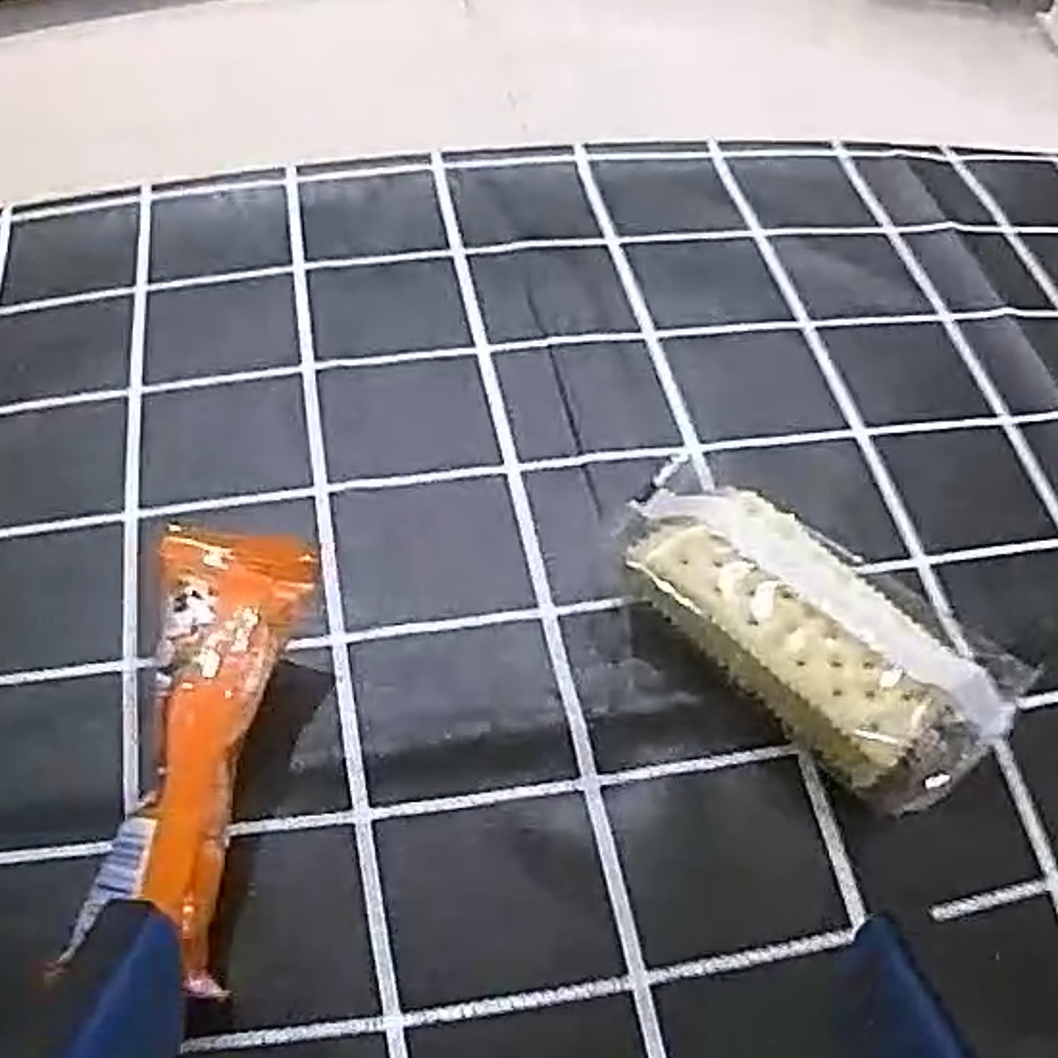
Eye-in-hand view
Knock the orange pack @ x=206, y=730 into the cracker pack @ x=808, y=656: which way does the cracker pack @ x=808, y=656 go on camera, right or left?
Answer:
Right
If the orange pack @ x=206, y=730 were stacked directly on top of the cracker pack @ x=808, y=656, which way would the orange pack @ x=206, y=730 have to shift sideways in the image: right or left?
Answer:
Right
